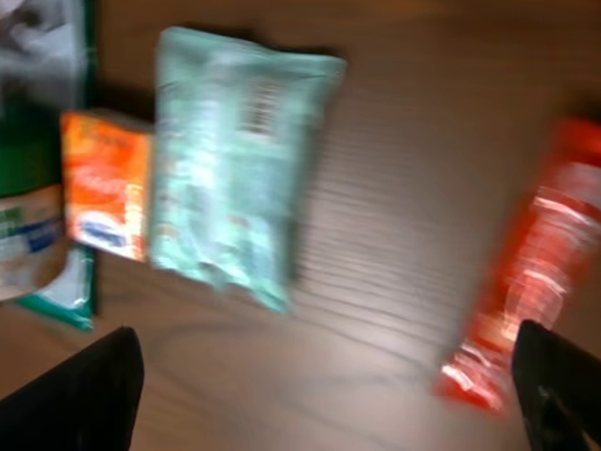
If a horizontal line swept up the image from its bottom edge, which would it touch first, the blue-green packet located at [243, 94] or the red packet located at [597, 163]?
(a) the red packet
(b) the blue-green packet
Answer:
a
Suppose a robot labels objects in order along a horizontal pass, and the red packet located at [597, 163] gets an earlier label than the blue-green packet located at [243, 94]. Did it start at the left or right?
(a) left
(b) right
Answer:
b
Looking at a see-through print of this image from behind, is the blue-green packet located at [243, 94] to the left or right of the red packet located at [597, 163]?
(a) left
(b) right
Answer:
b
